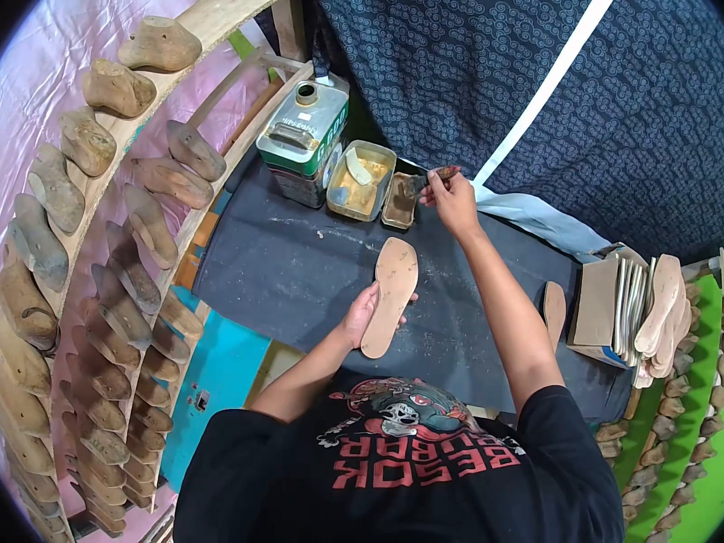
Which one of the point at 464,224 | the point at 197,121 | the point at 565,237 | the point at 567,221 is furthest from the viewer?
the point at 565,237

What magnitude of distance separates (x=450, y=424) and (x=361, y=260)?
1.337ft

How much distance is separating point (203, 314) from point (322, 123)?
0.51 metres

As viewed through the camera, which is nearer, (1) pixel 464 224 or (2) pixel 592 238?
(1) pixel 464 224

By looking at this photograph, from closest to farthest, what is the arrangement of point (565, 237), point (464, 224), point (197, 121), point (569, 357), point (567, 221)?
point (464, 224), point (197, 121), point (569, 357), point (567, 221), point (565, 237)

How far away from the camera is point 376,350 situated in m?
0.51

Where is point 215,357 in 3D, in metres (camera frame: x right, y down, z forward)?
(-0.488, 0.284, 0.797)

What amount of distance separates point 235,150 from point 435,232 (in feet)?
1.58

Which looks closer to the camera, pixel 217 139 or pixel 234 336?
pixel 234 336

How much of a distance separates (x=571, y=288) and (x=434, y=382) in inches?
19.47

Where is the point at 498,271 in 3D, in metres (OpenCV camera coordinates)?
(0.208, 0.000, 0.391)

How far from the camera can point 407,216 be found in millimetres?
622

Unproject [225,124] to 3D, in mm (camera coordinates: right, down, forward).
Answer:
(-524, -548, 854)

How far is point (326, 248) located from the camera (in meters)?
0.63

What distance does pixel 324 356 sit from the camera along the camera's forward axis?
476 mm

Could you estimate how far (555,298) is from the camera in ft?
2.00

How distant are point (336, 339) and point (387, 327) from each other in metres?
0.10

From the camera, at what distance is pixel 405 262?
55.5 cm

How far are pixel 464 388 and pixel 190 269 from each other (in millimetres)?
704

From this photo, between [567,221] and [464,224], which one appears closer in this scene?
[464,224]

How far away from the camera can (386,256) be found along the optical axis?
554mm

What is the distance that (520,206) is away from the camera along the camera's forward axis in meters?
0.80

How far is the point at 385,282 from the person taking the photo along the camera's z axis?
536mm
